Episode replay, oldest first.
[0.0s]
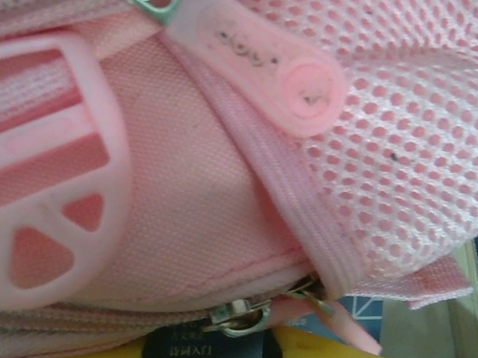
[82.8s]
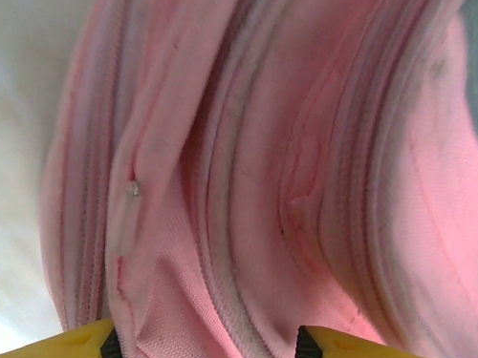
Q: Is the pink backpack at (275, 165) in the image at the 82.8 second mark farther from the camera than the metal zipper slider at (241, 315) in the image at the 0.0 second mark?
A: Yes
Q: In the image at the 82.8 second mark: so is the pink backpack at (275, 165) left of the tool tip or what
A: No
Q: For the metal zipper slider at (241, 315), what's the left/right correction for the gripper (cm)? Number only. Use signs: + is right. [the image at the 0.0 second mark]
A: 0.6
